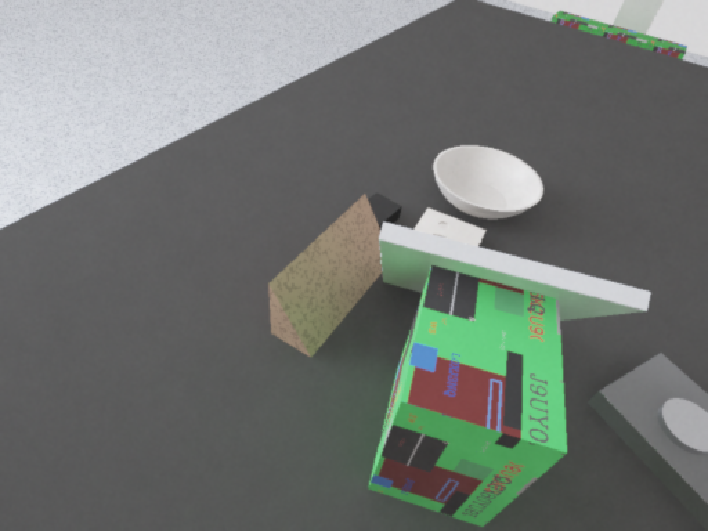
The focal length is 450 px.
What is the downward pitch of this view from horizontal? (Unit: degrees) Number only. 46
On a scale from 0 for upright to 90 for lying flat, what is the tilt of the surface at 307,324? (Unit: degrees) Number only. 33
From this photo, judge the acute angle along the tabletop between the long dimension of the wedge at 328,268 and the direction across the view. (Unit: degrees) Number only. 58
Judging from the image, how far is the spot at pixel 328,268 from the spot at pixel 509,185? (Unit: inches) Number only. 12
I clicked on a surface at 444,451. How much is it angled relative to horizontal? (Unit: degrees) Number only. 90
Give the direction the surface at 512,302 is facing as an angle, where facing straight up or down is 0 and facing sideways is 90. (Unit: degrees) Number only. 0
